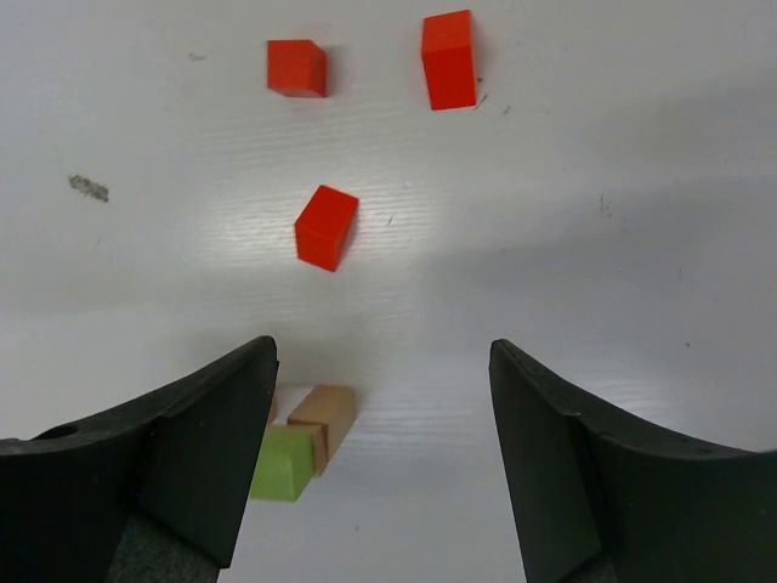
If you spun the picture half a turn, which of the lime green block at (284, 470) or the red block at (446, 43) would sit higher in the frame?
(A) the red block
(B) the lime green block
(B)
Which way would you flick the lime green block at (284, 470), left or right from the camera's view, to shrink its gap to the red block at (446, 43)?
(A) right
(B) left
(A)
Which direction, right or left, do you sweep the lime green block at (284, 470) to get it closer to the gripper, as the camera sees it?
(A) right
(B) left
(A)
